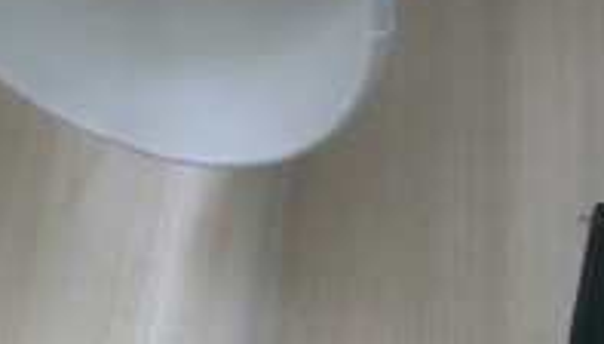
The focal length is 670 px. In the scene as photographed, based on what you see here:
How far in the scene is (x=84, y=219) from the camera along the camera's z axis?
0.204m

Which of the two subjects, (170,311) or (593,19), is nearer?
(170,311)

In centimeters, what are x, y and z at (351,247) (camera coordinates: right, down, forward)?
(1.3, 2.2, 19.6)

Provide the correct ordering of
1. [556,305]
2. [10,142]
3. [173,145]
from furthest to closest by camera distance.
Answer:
1. [10,142]
2. [556,305]
3. [173,145]

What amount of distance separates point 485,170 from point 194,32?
0.344ft

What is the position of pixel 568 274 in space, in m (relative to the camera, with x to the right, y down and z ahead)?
(0.070, 0.028, 0.191)

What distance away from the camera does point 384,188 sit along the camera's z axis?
0.663 feet

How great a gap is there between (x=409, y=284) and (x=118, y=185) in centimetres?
9.3

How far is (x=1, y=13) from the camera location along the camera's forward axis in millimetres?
127

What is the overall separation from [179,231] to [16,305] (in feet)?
0.183

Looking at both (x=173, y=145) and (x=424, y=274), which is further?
(x=424, y=274)

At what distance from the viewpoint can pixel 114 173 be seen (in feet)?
0.685

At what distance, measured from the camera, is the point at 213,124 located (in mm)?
130

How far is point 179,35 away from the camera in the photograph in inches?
5.29

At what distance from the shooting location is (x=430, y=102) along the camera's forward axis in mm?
211

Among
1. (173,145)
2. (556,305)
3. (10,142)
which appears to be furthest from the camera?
(10,142)

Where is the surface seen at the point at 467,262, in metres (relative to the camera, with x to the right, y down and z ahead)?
(0.045, 0.025, 0.193)

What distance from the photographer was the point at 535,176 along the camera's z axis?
201 millimetres

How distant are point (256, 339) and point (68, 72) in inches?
3.72

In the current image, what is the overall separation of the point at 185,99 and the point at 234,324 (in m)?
0.082

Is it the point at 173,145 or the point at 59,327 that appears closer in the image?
the point at 173,145

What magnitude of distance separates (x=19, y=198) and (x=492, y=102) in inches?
5.94

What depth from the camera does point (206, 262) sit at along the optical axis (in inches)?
7.76
